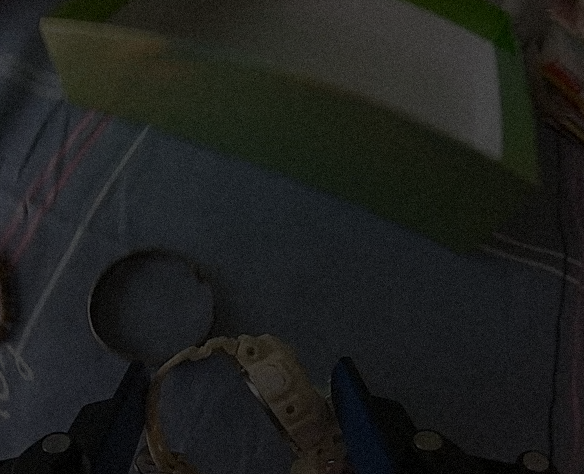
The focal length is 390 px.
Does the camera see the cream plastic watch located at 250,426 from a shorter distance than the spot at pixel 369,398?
no

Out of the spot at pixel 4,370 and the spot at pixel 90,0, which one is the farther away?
the spot at pixel 90,0

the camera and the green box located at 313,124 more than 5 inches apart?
yes

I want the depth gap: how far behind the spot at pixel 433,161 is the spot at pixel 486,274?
around 1.7 inches

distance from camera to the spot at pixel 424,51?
around 11.8 inches

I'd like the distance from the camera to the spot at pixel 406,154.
around 6.7 inches

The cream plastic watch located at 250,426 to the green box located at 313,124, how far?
around 5.5 inches

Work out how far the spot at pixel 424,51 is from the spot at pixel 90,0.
around 10.5 inches

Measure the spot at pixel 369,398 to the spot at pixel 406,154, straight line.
around 4.5 inches

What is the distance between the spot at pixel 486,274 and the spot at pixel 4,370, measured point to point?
around 10.6 inches

